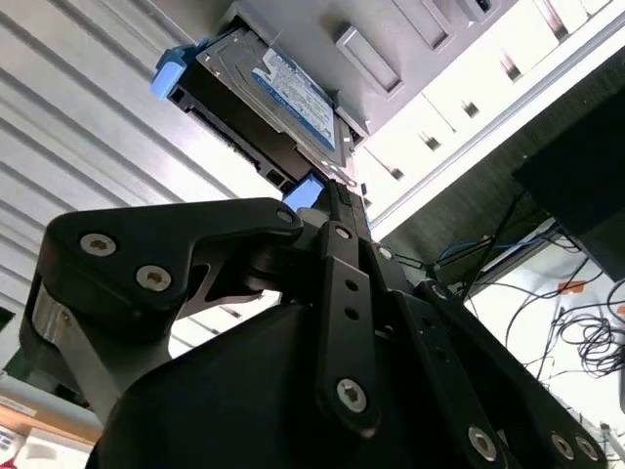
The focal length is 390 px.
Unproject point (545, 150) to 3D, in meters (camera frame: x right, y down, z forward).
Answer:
(0.704, -0.245, 1.151)

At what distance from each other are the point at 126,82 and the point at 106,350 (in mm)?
295

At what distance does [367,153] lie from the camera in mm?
335

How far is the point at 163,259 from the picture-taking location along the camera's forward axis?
7.8 centimetres

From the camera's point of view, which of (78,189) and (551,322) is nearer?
(78,189)

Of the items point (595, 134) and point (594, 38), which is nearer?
point (594, 38)

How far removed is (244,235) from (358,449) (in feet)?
0.18

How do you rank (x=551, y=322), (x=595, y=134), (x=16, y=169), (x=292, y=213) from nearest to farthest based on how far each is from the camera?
(x=292, y=213), (x=16, y=169), (x=595, y=134), (x=551, y=322)

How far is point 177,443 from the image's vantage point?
0.05m

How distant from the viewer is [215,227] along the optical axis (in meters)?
0.10

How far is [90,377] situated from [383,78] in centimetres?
27.5

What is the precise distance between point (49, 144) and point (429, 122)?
32.5 cm

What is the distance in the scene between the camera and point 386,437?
67 mm

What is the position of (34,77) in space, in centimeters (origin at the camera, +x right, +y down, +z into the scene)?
(-21.8, -12.2, 30.2)

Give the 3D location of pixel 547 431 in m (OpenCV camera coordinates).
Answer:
(0.049, 0.041, 0.079)

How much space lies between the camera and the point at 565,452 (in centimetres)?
7.6

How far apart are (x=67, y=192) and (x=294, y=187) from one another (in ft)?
0.92

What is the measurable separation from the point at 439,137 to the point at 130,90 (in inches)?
10.11

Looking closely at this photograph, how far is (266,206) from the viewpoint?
112 millimetres

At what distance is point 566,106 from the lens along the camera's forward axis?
43.26 inches

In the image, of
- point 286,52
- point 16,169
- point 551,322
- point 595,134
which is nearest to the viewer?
point 286,52

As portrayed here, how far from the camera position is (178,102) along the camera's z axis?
16.3 centimetres

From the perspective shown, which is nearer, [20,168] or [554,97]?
[554,97]
